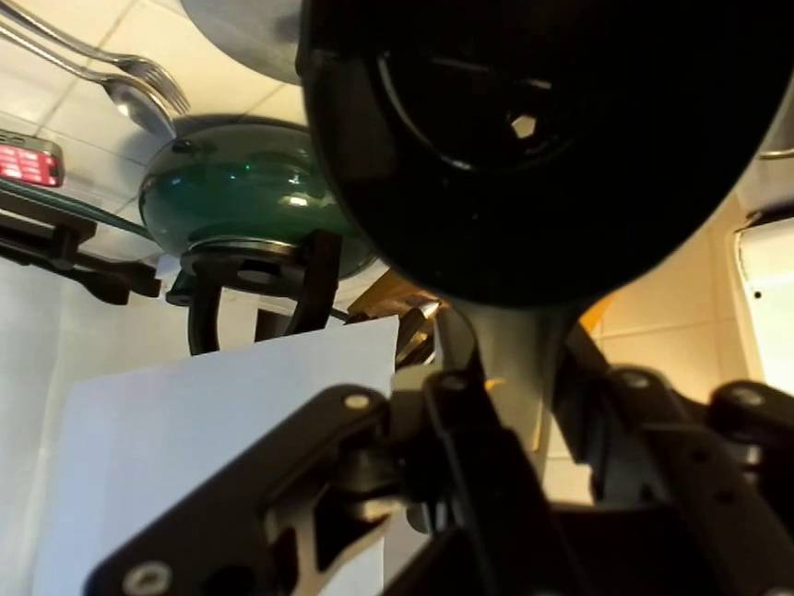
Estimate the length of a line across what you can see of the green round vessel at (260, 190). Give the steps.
Actual span ≈ 10.1 cm
Edge pixels: (254, 244), (269, 124)
Span in the image = √((269 - 254)² + (244 - 124)²) = 121 px
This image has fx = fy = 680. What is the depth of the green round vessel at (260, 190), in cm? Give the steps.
Distance = focal length × actual span / span in the image = 680 × 10.1 / 121 = 56.8 cm
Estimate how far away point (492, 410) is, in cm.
11.8
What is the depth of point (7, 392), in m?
0.89
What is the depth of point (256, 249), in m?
0.57
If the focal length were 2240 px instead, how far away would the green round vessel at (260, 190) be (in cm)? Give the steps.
Distance = focal length × actual span / span in the image = 2240 × 10.1 / 121 = 187.0 cm
